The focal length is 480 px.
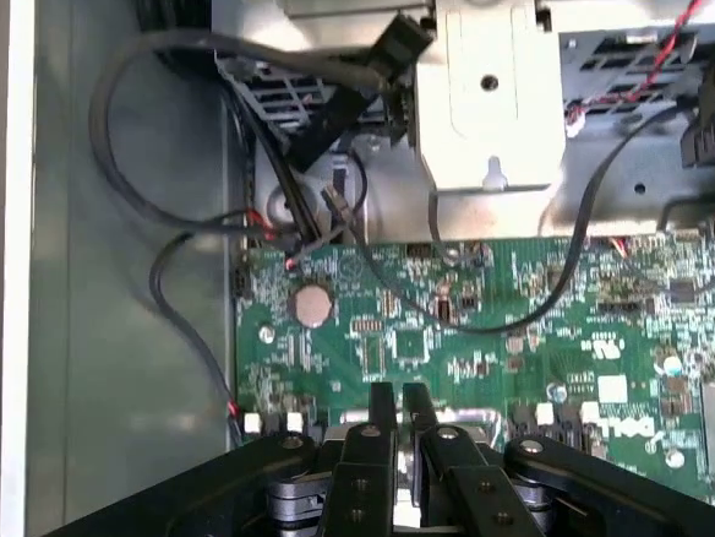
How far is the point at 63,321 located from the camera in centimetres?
12.5

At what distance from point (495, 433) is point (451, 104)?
0.157m

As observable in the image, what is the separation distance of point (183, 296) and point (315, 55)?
4.17 inches

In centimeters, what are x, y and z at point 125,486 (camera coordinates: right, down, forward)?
(-7.3, 6.8, 15.1)

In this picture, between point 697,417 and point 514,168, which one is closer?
point 514,168

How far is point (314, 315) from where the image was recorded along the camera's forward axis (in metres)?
0.241

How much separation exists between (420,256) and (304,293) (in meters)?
0.061

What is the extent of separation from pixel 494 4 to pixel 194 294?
0.160m

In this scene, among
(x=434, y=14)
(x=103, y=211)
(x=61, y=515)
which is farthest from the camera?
(x=434, y=14)

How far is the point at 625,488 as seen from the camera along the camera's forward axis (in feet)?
0.277

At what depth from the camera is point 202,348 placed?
20.9 cm

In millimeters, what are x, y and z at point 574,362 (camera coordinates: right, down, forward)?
(105, 45, 232)

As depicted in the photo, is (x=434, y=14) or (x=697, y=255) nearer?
(x=434, y=14)

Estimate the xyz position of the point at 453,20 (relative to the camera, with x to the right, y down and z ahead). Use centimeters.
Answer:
(3.3, -8.4, 16.2)

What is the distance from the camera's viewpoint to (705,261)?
230 millimetres

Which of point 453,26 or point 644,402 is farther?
point 644,402

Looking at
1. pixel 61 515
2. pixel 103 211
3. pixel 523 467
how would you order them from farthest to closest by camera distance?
pixel 103 211, pixel 61 515, pixel 523 467

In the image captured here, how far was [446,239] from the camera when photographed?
253mm

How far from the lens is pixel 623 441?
22.8 centimetres

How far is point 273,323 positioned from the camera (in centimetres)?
24.8

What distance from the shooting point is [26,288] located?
0.100 m

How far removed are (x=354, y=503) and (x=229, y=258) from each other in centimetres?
18.4

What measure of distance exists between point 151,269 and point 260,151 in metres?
0.121
